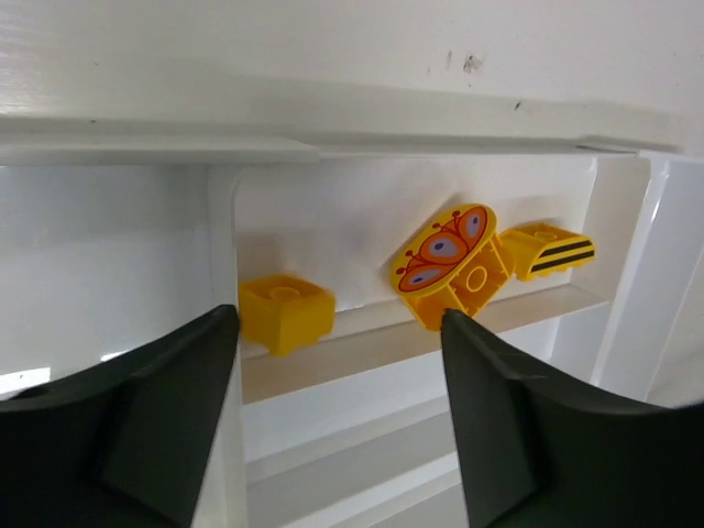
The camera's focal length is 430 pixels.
Q: The striped brick near (550, 249) nearer to the lens than the plain yellow brick near (284, 311)? Reply YES or NO.
A: NO
Q: Q: distance between the striped brick near (550, 249) and pixel (472, 166)? In inches, please. Number only.
A: 2.6
Q: What's the distance from my viewpoint to the butterfly brick near (446, 251)? In inches, please. Number only.
A: 8.3
Q: If I'm looking through this camera, how far away is pixel (134, 210)? In inches, please. Number only.
A: 6.4
Q: depth of pixel (472, 166)
In inches, please. Number only.
A: 9.3
Q: Pixel (205, 226) and pixel (62, 402): which of them is farther from the lens?
A: pixel (205, 226)
Q: Depth reading at pixel (149, 309)? In inches, please. Number only.
A: 7.0
